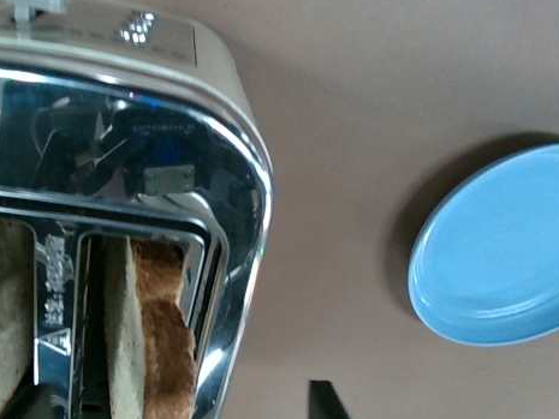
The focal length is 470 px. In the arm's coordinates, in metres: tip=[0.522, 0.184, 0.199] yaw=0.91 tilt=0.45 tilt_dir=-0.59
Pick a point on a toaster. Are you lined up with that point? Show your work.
Toaster: at (94, 123)
Spot straight below the gripper: (182, 393)
Error right in the picture ≈ -0.021 m
Error up in the picture ≈ 0.091 m
Picture right, in the arm's axes = (cos(yaw), sin(yaw)) = (cos(0.91), sin(0.91)) = (0.614, 0.790)
Picture up, in the arm's axes = (-sin(yaw), cos(yaw)) = (-0.790, 0.614)
Move = error right × picture right + error up × picture up = -0.021 × (0.614, 0.790) + 0.091 × (-0.790, 0.614) = (-0.085, 0.039) m
Target = tip + move = (0.522, 0.184) + (-0.085, 0.039) = (0.437, 0.223) m
Distance to move = √((-0.085)² + 0.039²) = 0.094 m
Lined up (within 0.02 m)? 0.094 ≥ 0.02, so no
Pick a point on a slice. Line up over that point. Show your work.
Slice: at (150, 343)
Spot straight below the gripper: (182, 393)
Error right in the picture ≈ -0.009 m
Error up in the picture ≈ 0.027 m
Picture right, in the arm's axes = (cos(yaw), sin(yaw)) = (cos(0.91), sin(0.91)) = (0.614, 0.790)
Picture up, in the arm's axes = (-sin(yaw), cos(yaw)) = (-0.790, 0.614)
Move = error right × picture right + error up × picture up = -0.009 × (0.614, 0.790) + 0.027 × (-0.790, 0.614) = (-0.027, 0.009) m
Target = tip + move = (0.522, 0.184) + (-0.027, 0.009) = (0.495, 0.193) m
Distance to move = √((-0.027)² + 0.009²) = 0.028 m
Lined up before moving (within 0.02 m)? 0.028 ≥ 0.02, so no
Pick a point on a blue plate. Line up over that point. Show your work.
Blue plate: at (500, 271)
Spot straight below the gripper: (182, 393)
Error right in the picture ≈ 0.271 m
Error up in the picture ≈ -0.117 m (measured parallel to the ground, though from here the point appears above the landing spot)
Picture right, in the arm's axes = (cos(yaw), sin(yaw)) = (cos(0.91), sin(0.91)) = (0.614, 0.790)
Picture up, in the arm's axes = (-sin(yaw), cos(yaw)) = (-0.790, 0.614)
Move = error right × picture right + error up × picture up = 0.271 × (0.614, 0.790) + (-0.117) × (-0.790, 0.614) = (0.259, 0.142) m
Target = tip + move = (0.522, 0.184) + (0.259, 0.142) = (0.781, 0.326) m
Distance to move = √(0.259² + 0.142²) = 0.295 m
Lined up before moving (within 0.02 m)? 0.295 ≥ 0.02, so no
